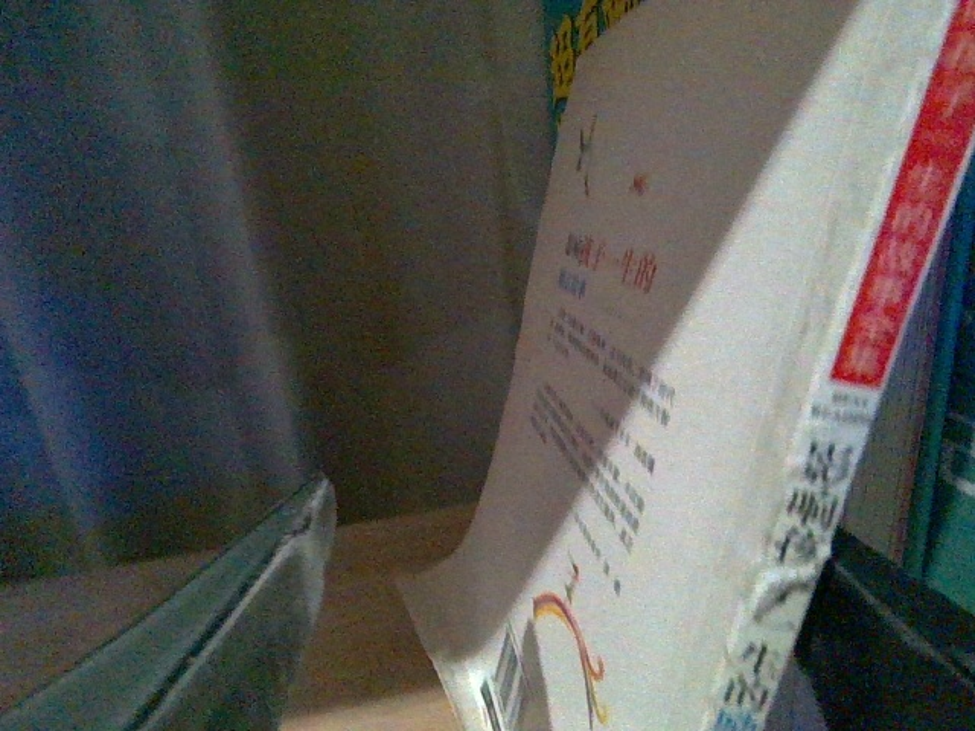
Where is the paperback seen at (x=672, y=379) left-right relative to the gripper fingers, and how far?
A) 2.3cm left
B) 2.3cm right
B
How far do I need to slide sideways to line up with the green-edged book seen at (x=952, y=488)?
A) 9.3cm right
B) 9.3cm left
A
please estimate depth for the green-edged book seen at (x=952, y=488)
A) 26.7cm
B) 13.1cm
B
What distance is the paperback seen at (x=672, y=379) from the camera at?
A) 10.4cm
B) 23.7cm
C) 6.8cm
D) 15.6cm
A
